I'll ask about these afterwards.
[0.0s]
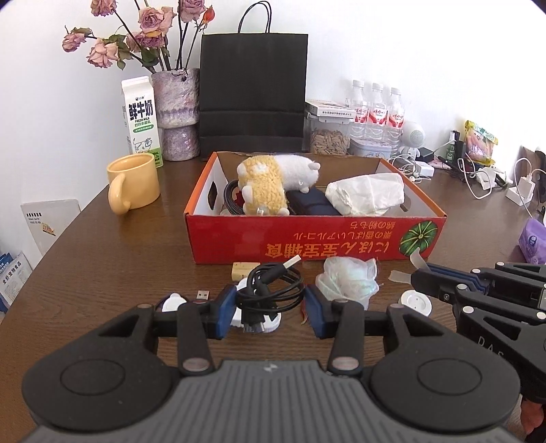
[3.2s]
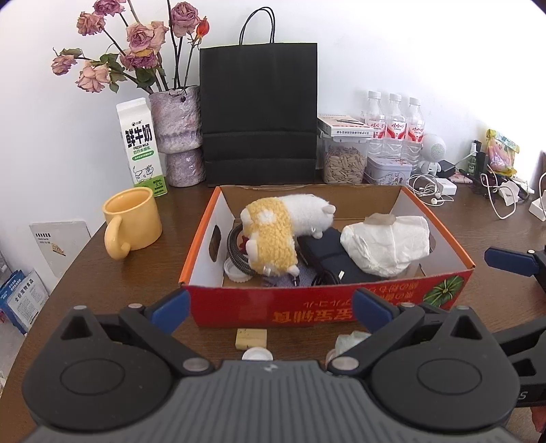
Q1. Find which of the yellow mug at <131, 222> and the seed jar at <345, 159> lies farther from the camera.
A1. seed jar

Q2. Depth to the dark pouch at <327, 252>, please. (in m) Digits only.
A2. 0.311

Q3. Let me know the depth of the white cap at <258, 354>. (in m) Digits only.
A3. 0.227

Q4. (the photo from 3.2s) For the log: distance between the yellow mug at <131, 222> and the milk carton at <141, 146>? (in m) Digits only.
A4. 0.217

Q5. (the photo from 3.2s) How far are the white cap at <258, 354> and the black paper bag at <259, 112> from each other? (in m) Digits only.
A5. 0.461

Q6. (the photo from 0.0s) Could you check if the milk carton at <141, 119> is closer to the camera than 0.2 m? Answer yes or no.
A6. No.

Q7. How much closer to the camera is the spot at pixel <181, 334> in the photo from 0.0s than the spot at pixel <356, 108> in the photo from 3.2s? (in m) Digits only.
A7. 0.515

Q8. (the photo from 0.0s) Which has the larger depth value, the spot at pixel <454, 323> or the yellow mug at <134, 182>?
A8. yellow mug at <134, 182>

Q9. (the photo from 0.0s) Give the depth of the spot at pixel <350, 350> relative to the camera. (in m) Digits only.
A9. 0.065

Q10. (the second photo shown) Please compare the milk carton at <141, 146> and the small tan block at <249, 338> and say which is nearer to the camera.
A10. small tan block

